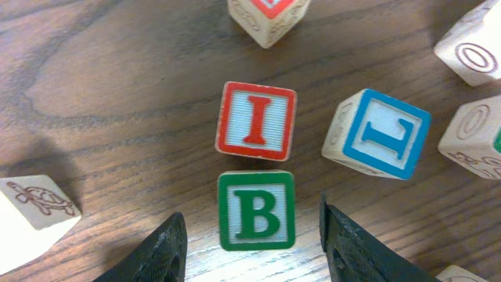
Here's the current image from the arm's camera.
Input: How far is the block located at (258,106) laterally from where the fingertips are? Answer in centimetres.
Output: 0.4 centimetres to the right
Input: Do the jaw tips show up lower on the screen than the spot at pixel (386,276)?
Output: no
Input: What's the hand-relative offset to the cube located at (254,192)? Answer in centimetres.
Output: 0.3 centimetres to the right, then 1.1 centimetres up, then 1.1 centimetres forward
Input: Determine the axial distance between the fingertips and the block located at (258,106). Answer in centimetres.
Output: 2.8 centimetres
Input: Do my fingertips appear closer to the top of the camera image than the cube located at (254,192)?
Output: no
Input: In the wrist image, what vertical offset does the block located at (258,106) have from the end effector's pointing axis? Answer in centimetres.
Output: 4.0 centimetres up
